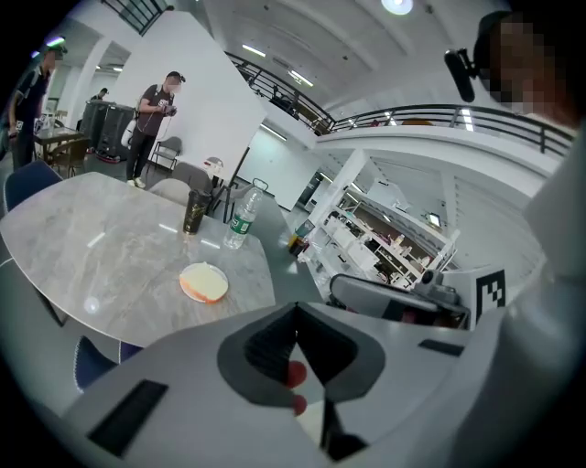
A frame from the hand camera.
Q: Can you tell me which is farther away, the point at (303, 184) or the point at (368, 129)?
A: The point at (303, 184).
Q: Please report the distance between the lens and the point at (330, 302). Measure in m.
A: 1.95 m.
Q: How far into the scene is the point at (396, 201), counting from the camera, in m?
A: 1.57 m.
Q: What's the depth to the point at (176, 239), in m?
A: 0.44 m.
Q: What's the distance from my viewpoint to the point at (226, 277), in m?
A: 0.45 m.
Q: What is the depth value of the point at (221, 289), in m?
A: 0.39 m.
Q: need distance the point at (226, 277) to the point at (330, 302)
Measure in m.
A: 1.90 m.
